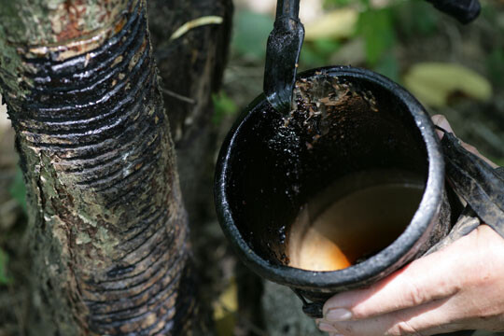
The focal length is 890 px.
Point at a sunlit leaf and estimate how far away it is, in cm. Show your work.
Location: (445, 83)
Edges: (404, 79), (491, 87)
Size in the image = √((491 - 404)² + (87 - 79)²) = 87 px
True size ≈ 8.2 cm
Distance = focal length × true size / size in the image = 890 × 8.2 / 87 = 83.9 cm
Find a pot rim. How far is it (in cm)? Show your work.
Location: (382, 257)
Edges: (240, 255), (440, 148)
Size in the image = √((440 - 240)² + (255 - 148)²) = 227 px
True size ≈ 10.7 cm
Distance = focal length × true size / size in the image = 890 × 10.7 / 227 = 42.0 cm
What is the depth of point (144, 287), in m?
0.511
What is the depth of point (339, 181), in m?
0.559
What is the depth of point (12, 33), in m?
0.397
